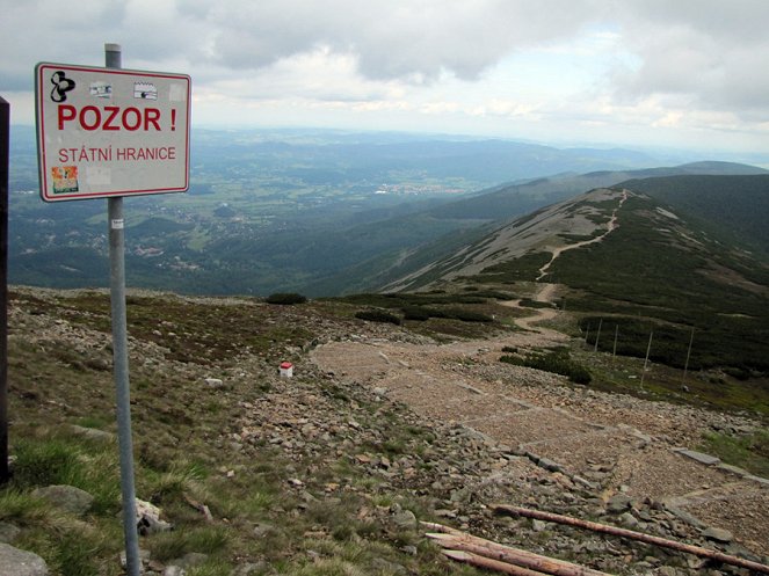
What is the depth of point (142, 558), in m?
5.760
